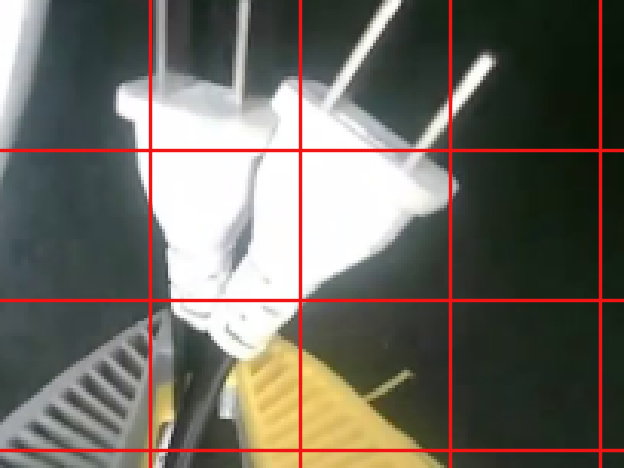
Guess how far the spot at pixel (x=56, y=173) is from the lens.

About 4.4 inches from the camera.

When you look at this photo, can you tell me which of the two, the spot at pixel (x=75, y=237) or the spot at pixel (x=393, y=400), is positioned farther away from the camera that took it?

The spot at pixel (x=393, y=400) is deeper.

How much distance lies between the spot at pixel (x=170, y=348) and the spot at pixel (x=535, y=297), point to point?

I get 2.6 inches.

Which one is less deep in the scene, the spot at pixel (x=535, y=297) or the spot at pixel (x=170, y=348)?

The spot at pixel (x=170, y=348) sits closer.

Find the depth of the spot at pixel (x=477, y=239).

4.9 inches or so.

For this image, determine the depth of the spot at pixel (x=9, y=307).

The camera is 4.8 inches from the spot at pixel (x=9, y=307).

